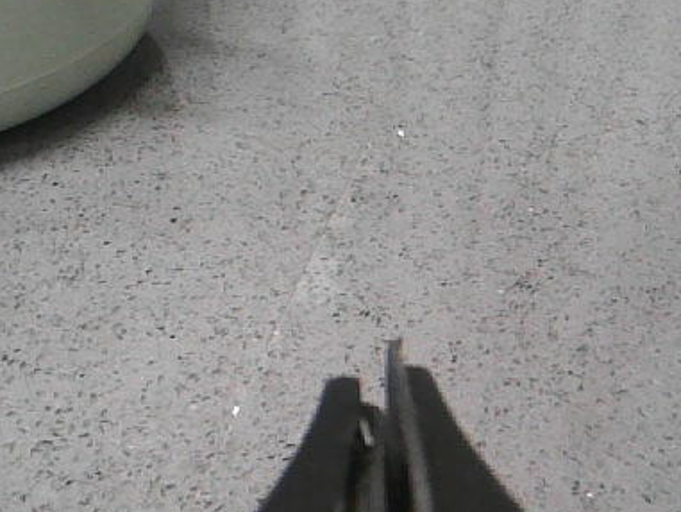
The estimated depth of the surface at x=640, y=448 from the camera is twenty-nine centimetres.
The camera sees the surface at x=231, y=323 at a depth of thirty-two centimetres.
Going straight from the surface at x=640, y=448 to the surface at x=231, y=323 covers fifteen centimetres.
